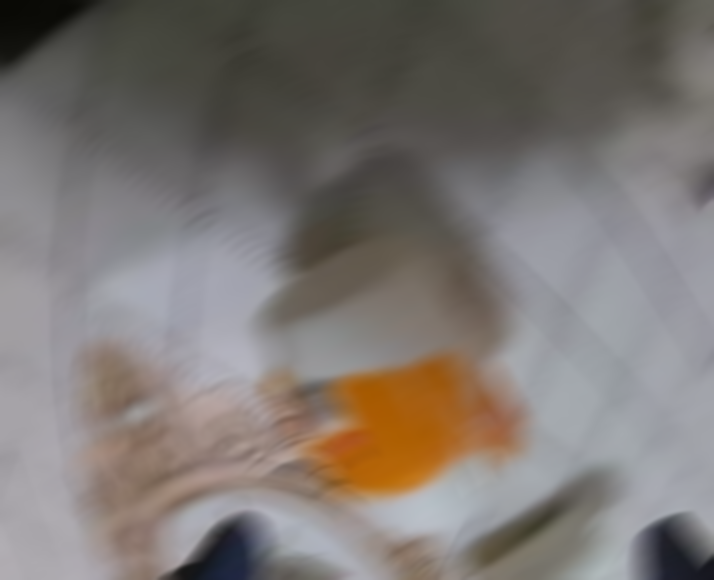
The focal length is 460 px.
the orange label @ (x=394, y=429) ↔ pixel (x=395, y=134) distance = 0.11m
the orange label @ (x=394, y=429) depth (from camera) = 0.13m
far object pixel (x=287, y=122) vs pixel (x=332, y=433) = Pixel (x=287, y=122)
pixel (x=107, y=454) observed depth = 0.20m
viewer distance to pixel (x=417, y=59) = 0.16m
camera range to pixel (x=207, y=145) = 0.17m
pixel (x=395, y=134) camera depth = 0.17m
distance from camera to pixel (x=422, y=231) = 0.19m
